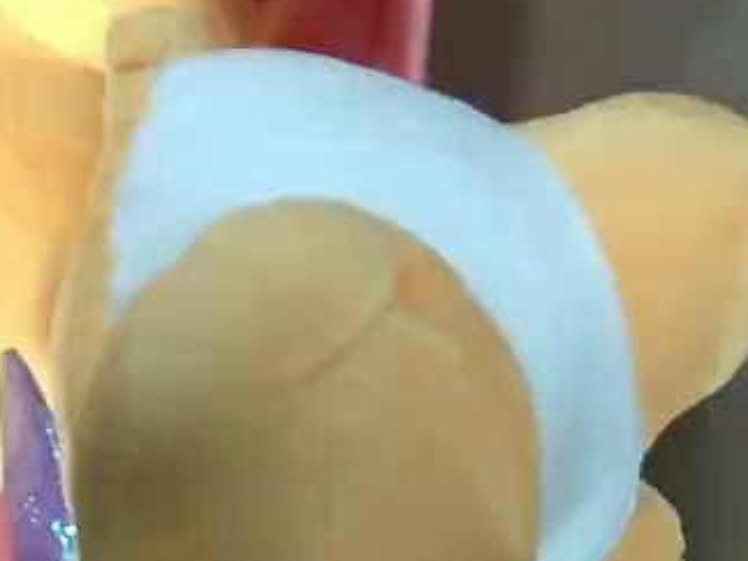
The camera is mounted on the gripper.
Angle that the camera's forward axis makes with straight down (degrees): 32
